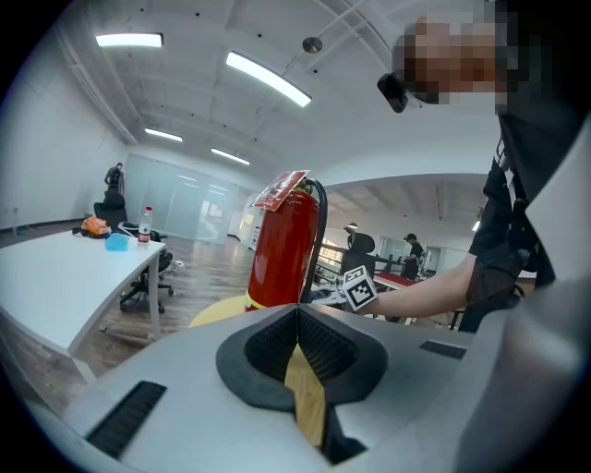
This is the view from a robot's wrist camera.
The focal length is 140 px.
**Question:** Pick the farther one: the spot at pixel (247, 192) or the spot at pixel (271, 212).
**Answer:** spot at pixel (247, 192)

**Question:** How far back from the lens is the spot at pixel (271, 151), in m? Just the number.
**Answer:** 4.46

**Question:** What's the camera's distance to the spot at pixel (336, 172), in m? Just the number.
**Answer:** 2.57

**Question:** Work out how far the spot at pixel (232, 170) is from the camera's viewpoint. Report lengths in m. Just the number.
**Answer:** 4.80

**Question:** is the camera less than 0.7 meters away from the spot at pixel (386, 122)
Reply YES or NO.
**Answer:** NO.

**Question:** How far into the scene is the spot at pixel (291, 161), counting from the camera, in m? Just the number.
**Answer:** 4.16

